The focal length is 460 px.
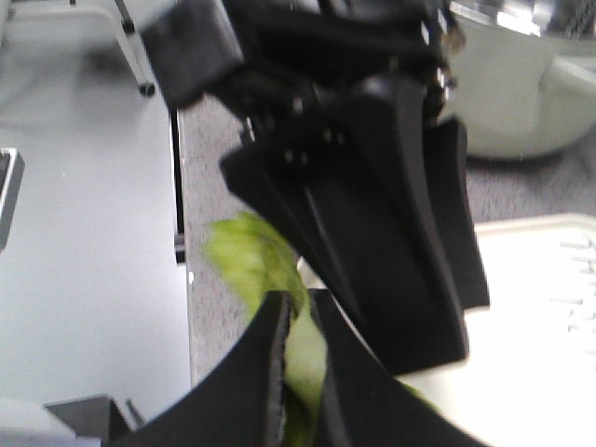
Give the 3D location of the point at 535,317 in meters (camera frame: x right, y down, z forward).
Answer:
(0.173, 0.078, 0.340)

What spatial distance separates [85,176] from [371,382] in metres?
1.498

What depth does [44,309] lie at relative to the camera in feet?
3.740

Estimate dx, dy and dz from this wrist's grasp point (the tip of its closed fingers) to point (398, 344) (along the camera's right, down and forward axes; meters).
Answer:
(0.026, 0.005, 0.002)

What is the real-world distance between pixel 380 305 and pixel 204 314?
211mm

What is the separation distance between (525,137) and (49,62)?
179.8 cm

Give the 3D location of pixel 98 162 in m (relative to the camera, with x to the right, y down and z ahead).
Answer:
(-0.621, -0.149, 1.458)

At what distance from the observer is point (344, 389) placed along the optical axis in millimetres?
74

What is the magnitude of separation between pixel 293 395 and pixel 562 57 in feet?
1.084

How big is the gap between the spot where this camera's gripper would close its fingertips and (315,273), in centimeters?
1.6

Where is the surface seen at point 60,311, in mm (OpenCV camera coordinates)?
(-580, 249, 1145)

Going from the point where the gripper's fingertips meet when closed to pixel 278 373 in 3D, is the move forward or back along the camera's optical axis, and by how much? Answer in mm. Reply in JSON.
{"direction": "back", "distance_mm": 40}

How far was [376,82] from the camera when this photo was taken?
0.351 ft

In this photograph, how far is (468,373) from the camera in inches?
11.98

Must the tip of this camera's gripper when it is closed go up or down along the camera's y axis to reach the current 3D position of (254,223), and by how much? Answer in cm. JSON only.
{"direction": "up", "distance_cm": 2.5}

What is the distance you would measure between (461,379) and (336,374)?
0.257 metres

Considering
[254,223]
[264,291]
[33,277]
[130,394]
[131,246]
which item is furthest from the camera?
[131,246]

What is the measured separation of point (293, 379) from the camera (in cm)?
9.2

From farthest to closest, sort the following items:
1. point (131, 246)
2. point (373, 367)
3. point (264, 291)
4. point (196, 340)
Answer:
point (131, 246) > point (196, 340) > point (264, 291) > point (373, 367)

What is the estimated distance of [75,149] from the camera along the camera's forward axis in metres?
1.478

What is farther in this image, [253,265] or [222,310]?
[222,310]

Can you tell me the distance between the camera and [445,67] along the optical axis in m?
0.150

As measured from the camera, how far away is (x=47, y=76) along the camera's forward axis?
167.2 centimetres

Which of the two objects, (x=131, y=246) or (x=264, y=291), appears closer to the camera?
(x=264, y=291)

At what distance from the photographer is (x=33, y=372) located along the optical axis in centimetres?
104.7

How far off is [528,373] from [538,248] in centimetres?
11.3
